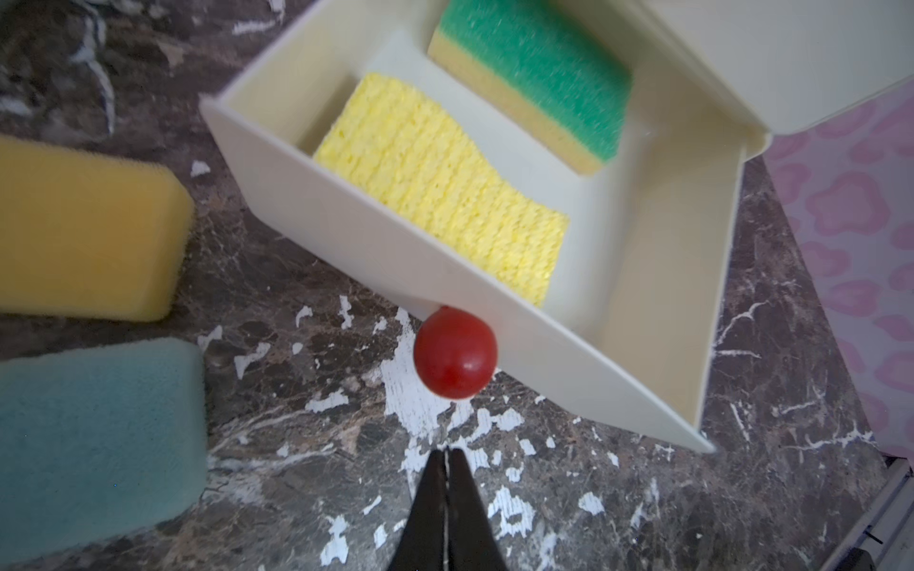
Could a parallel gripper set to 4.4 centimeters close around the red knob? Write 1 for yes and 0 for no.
1
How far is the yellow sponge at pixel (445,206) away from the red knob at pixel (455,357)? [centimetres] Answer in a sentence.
Going straight from the yellow sponge to the red knob covers 6.1 centimeters.
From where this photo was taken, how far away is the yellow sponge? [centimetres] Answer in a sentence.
Measured from the camera, the yellow sponge is 13.5 centimeters away.
